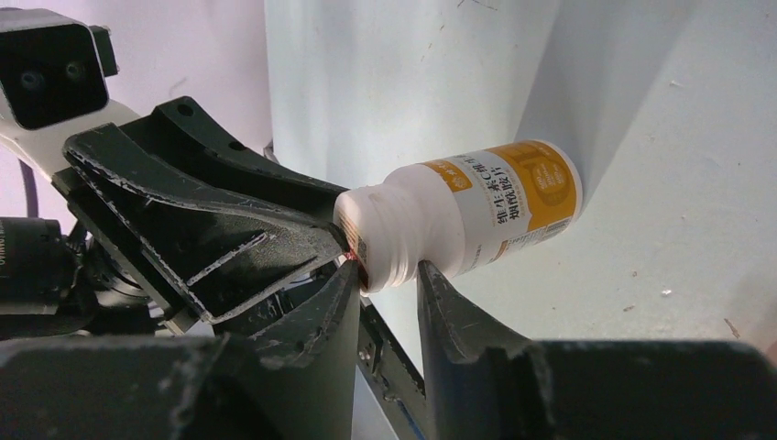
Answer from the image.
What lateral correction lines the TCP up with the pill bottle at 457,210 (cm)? right: 2.5 cm
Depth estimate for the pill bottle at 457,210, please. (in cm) 14.5 cm
